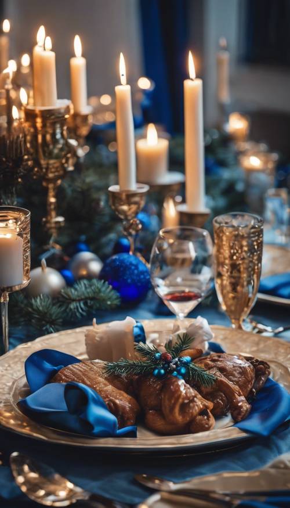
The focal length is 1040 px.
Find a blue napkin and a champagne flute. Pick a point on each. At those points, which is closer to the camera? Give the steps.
Blue napkin: at (66, 399), depth: about 123.5 cm
Champagne flute: at (237, 263), depth: about 148.3 cm
Compare the depths: 123.5 < 148.3
Closer to the camera: blue napkin
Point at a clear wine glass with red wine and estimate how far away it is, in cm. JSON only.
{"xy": [181, 267], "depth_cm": 148.5}
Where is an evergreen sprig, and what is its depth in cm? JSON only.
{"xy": [62, 305], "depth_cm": 160.4}
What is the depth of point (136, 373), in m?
1.283
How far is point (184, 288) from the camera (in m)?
1.495
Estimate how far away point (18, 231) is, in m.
1.363
